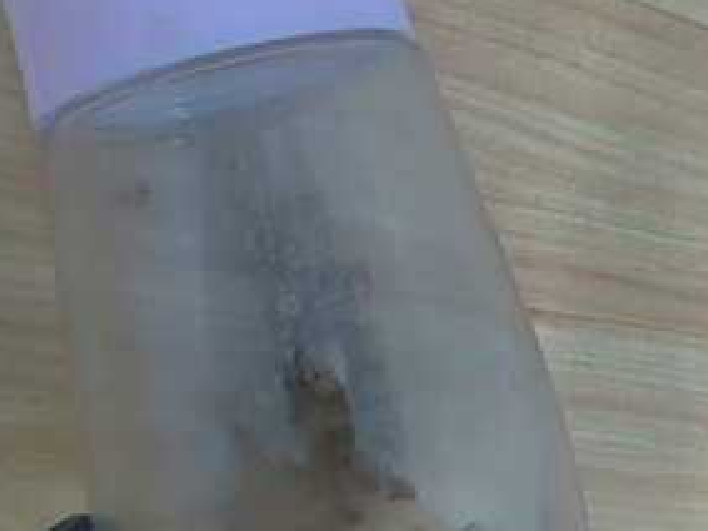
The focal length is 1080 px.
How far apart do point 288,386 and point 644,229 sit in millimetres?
95

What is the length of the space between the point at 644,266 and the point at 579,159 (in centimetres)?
2.2

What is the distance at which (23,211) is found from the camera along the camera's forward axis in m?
0.16

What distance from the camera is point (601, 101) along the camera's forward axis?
0.18m

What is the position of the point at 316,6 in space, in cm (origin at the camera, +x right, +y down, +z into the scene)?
(-0.4, -2.9, 12.6)

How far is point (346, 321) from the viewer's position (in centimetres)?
11.6

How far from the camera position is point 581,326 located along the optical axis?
0.609ft

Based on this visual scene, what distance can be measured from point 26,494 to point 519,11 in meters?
0.11

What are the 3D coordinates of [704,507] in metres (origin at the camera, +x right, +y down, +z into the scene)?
(0.065, 0.045, 0.194)

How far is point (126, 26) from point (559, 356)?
95 millimetres

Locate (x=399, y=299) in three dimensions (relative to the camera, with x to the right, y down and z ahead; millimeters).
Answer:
(5, 4, 118)

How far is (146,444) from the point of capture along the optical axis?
11.7 cm

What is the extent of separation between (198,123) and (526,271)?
3.07 inches

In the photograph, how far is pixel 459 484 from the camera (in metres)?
0.11

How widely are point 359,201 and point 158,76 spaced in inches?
1.02

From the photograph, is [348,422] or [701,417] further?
[701,417]

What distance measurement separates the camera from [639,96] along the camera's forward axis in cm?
18.6

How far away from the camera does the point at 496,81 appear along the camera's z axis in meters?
0.18

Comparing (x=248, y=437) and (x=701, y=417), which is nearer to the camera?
(x=248, y=437)

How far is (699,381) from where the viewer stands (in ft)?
0.63
